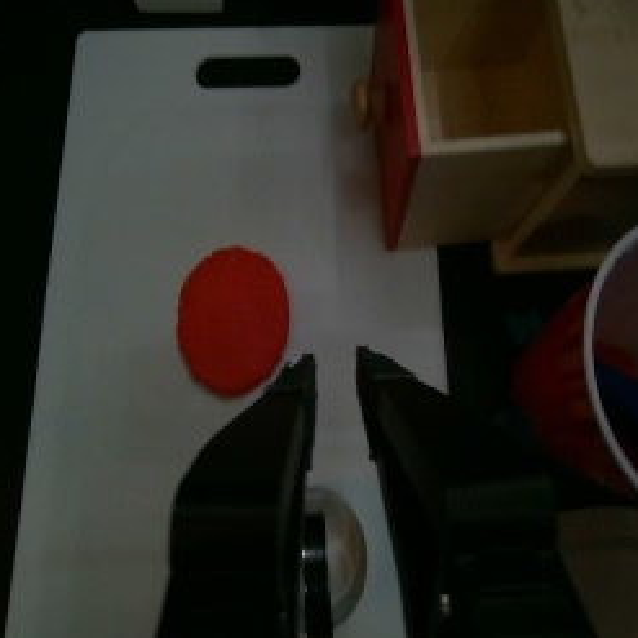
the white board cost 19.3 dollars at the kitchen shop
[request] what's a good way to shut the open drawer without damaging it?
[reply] push its front gently and straight
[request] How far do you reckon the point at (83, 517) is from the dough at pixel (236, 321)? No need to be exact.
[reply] 119 millimeters
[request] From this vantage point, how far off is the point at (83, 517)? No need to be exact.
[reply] 224 millimeters
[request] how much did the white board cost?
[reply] 19.3 dollars
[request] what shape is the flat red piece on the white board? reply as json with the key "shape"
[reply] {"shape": "oval"}
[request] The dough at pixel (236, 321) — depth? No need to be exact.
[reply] 237 millimeters
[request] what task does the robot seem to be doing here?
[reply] working with play dough
